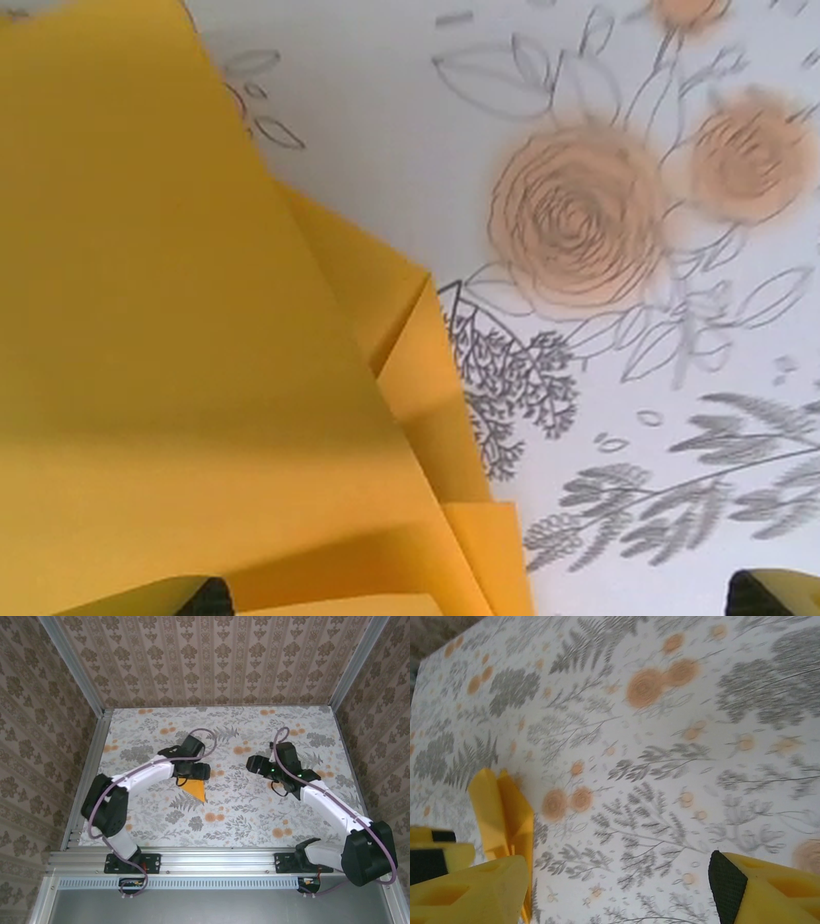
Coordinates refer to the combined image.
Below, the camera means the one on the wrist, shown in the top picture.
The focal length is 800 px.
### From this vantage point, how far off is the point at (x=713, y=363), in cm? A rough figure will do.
18

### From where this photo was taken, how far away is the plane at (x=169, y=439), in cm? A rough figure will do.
14

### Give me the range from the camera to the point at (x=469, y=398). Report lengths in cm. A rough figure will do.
17

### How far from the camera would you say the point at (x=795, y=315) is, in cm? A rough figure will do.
18

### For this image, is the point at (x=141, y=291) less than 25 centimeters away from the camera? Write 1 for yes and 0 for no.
1

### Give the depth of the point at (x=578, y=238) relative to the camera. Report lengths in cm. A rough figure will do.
17

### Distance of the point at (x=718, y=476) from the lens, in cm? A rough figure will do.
18

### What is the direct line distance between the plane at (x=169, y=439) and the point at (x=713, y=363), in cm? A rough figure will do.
12

